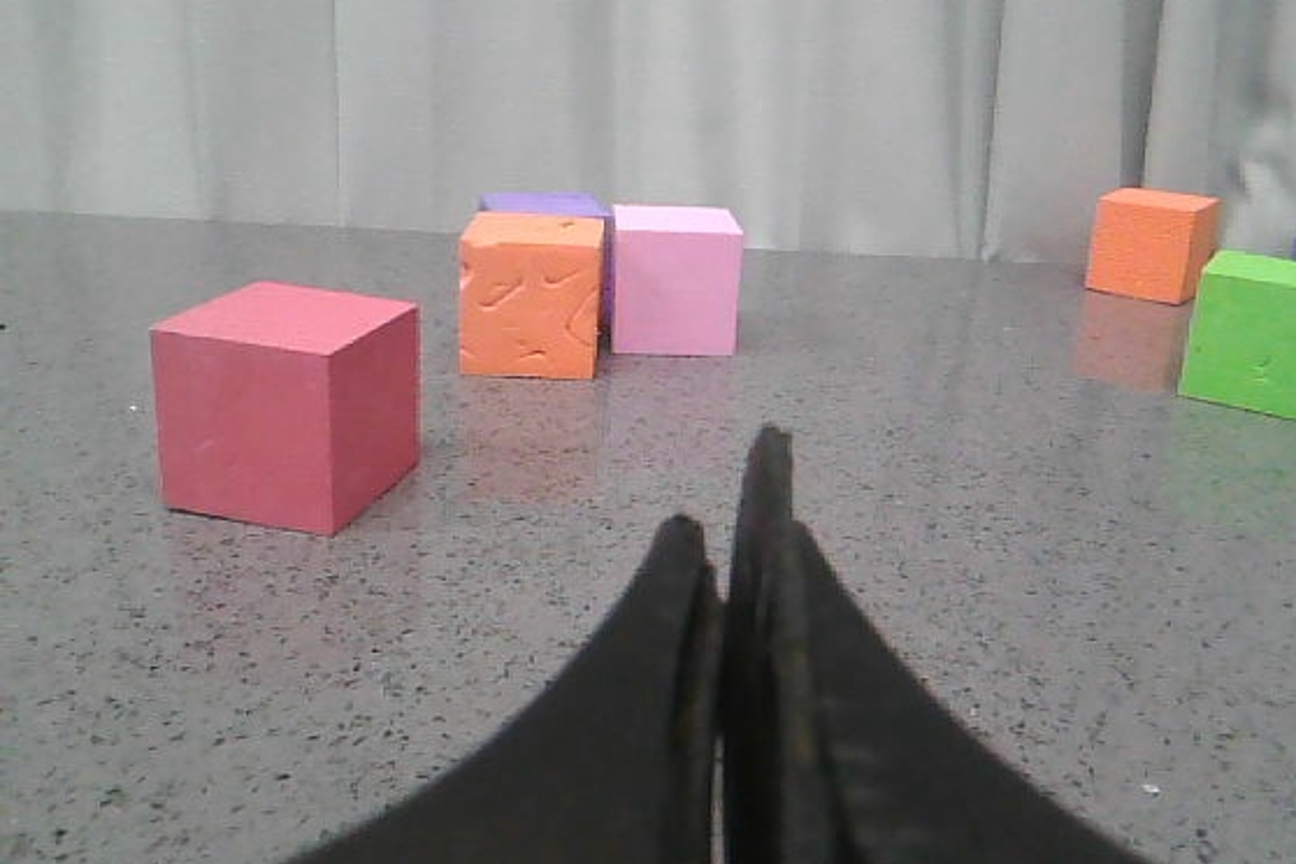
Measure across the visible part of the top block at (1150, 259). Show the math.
True size ≈ 6.6 cm
Edges: (1146, 297), (1160, 192)
Apparent size = √((1160 − 1146)² + (297 − 192)²) = 106 px
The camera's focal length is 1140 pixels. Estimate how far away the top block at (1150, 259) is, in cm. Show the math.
Depth = focal length × true size / apparent size = 1140 × 6.6 / 106 = 71.0 cm
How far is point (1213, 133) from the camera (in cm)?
79.9
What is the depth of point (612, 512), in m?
0.387
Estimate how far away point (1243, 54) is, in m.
0.796
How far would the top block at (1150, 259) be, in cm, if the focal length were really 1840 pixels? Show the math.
Depth = focal length × true size / apparent size = 1840 × 6.6 / 106 = 114.6 cm
